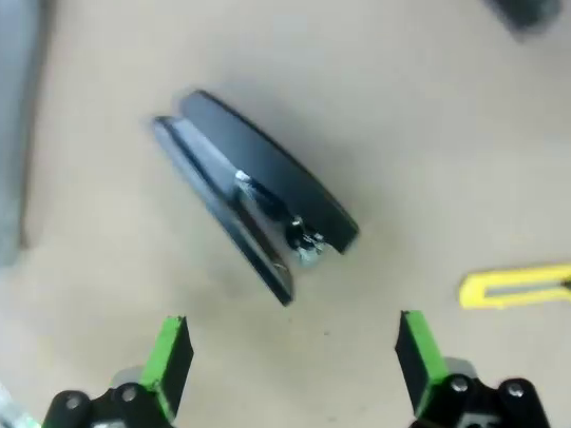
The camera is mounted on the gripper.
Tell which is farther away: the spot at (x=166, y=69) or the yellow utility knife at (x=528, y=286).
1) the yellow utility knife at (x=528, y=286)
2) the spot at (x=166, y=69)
1)

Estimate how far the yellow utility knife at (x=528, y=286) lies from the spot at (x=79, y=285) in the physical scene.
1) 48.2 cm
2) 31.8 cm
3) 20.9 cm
2)

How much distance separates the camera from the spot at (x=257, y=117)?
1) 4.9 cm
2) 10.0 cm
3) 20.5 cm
3)

